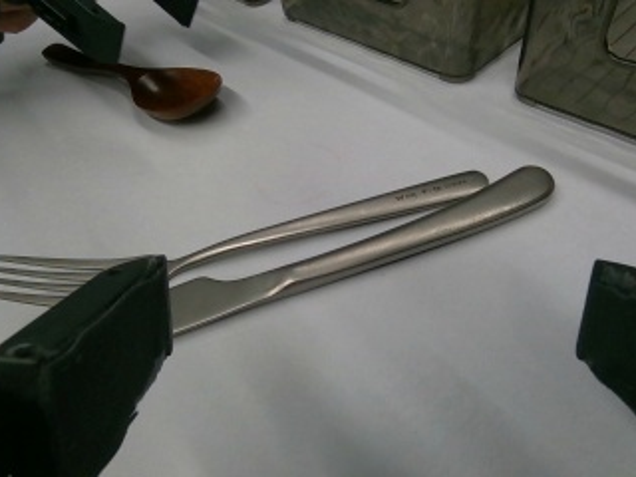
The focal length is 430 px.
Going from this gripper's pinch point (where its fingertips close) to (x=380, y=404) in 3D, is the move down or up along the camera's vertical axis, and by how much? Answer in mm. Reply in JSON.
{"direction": "down", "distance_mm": 42}

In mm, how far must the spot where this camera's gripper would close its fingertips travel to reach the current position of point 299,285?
48

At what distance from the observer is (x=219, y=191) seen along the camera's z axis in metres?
0.197

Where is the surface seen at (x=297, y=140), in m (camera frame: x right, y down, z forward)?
(-0.010, -0.047, 0.209)

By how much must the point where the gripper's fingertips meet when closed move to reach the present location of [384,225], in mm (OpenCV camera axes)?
(14, -12, 56)

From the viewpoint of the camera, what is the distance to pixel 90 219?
0.666 ft

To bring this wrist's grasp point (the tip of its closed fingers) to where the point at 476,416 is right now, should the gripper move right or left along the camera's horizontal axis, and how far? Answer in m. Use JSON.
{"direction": "right", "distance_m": 0.032}

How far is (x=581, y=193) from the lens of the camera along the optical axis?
0.157m

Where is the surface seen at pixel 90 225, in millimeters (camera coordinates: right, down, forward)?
(-104, -6, 200)

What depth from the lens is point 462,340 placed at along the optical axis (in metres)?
0.132

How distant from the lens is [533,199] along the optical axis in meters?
0.156

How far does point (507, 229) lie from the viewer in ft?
0.505

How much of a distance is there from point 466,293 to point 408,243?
0.089 ft

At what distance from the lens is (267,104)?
23.3 centimetres

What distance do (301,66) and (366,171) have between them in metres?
0.100

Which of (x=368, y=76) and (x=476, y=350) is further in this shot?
(x=368, y=76)

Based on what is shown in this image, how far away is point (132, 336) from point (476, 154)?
6.10 inches

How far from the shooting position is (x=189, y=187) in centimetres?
20.3

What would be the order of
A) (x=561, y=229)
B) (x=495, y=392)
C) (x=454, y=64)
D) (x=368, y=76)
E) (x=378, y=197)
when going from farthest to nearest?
(x=368, y=76)
(x=454, y=64)
(x=378, y=197)
(x=561, y=229)
(x=495, y=392)

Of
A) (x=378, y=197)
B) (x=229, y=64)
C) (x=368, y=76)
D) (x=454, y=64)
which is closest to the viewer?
(x=378, y=197)

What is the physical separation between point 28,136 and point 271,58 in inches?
6.02

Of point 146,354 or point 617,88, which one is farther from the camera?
point 617,88

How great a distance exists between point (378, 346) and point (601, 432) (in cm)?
6.3

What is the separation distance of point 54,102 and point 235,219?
0.606ft

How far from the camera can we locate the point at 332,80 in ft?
0.770

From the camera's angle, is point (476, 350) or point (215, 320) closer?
point (476, 350)

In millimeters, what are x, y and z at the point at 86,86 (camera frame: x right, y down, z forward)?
(-153, -100, 288)
